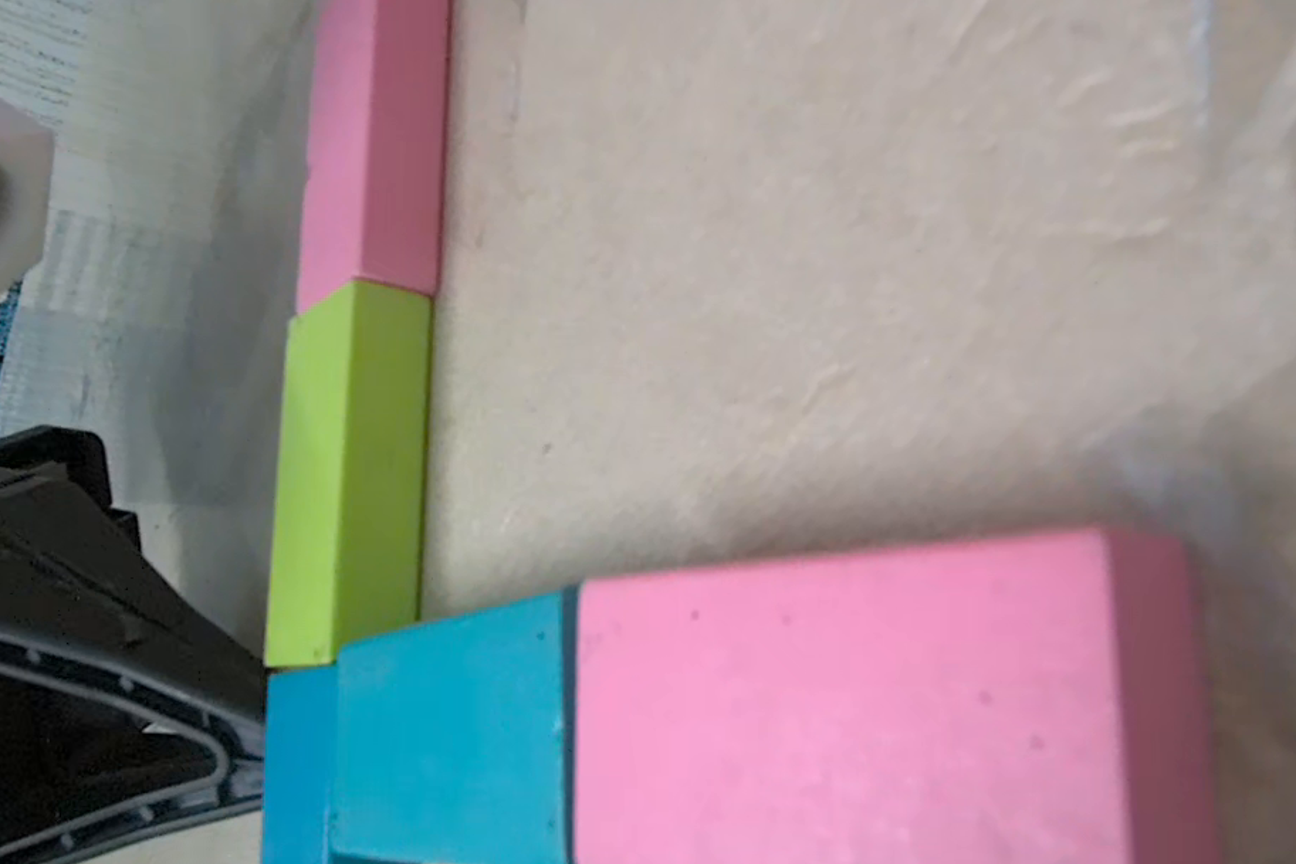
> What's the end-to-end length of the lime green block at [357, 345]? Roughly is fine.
Roughly 57 mm at its longest.
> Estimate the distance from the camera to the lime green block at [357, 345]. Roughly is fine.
The depth is 162 mm.
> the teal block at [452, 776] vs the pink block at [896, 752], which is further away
The teal block is farther.
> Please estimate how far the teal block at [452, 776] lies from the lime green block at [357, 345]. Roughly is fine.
Estimated: 74 mm.
